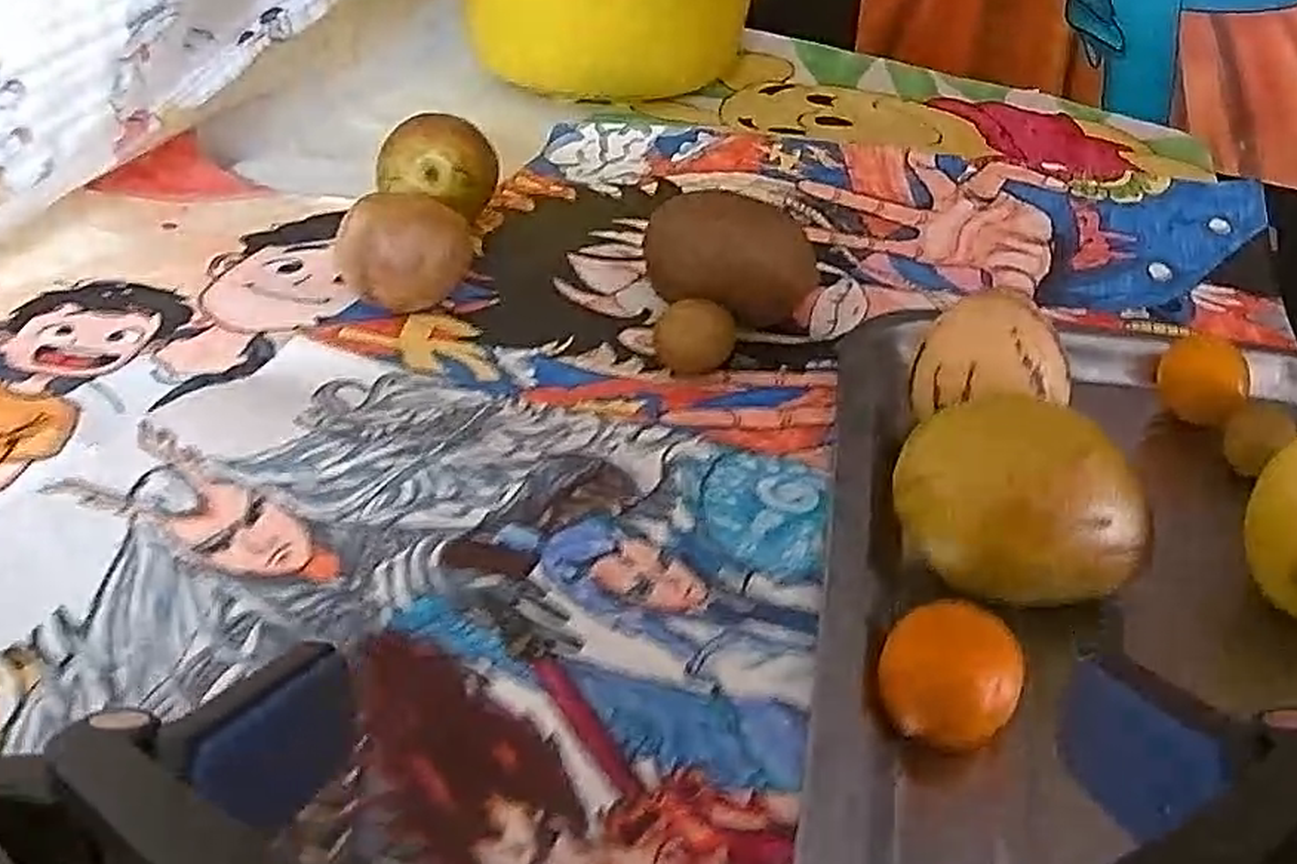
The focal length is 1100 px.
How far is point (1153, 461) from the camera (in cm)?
34.2
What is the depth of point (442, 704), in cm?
22.5
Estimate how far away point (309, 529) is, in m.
0.265
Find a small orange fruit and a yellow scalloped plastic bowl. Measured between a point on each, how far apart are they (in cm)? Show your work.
Small orange fruit: at (946, 666), depth ≈ 22.8 cm
Yellow scalloped plastic bowl: at (624, 30), depth ≈ 58.7 cm
Offset in the image plane ≈ 27.6 cm
Depth offset = 58.7 − 22.8 = 35.9 cm
Distance = √(offset in the image plane² + depth offset²) = √(27.6² + 35.9²) = 45.3 cm
